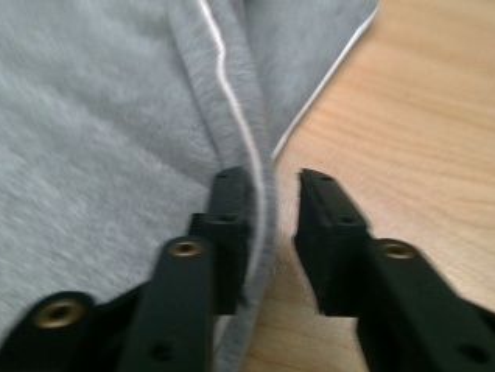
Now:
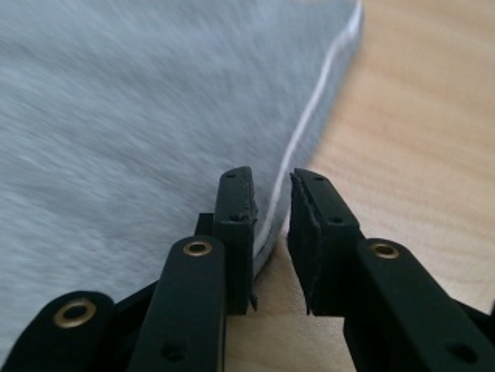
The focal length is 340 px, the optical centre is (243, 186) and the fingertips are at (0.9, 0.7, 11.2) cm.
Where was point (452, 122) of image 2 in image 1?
[471, 86]
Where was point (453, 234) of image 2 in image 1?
[480, 187]
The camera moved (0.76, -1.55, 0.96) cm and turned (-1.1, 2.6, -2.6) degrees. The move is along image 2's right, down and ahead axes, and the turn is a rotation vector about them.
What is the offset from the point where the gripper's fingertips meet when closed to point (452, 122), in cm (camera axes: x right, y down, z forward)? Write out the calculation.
Same point in image 1: (471, 86)
Lens distortion: small
Without the rotation = (471, 86) rotated by (1.1, -2.6, 2.6) degrees = (455, 92)
Shift in y = 92 - 122 = -30 px
Pixels from centre = 92 - 186 = -94 px
Depth = (focal length * move down - pixels from centre * move ahead) / shift = (340 * (-1.55) - (-94) * 0.96) / (-30) = (-527 - (-90.24)) / (-30) = -436.76 / (-30) = 14.6 cm
Right of the camera = (x - centre x) * depth / focal length = (452 - 243) * 14.6 / 340 = 9.0 cm
Down from the camera = (y - centre y) * depth / focal length = (122 - 186) * 14.6 / 340 = -2.7 cm
Offset = (right, down, depth) - fingertips = (9.0, -2.7, 14.6) - (0.9, 0.7, 11.2) = (8.1, -3.4, 3.4) cm
Is that point where the fingertips would close? no
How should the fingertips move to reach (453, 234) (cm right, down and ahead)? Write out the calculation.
Same point in image 1: (480, 187)
Lens distortion: small
Without the rotation = (480, 187) rotated by (1.1, -2.6, 2.6) degrees = (458, 191)
Shift in y = 191 - 234 = -43 px
Pixels from centre = 191 - 186 = 5 px
Depth = (focal length * move down - pixels from centre * move ahead) / shift = (340 * (-1.55) - 5 * 0.96) / (-43) = (-527 - 4.8) / (-43) = -531.8 / (-43) = 12.4 cm
Right of the camera = (x - centre x) * depth / focal length = (453 - 243) * 12.4 / 340 = 7.7 cm
Down from the camera = (y - centre y) * depth / focal length = (234 - 186) * 12.4 / 340 = 1.8 cm
Offset = (right, down, depth) - fingertips = (7.7, 1.8, 12.4) - (0.9, 0.7, 11.2) = (6.8, 1.1, 1.2) cm
Is that point where the fingertips would close? no
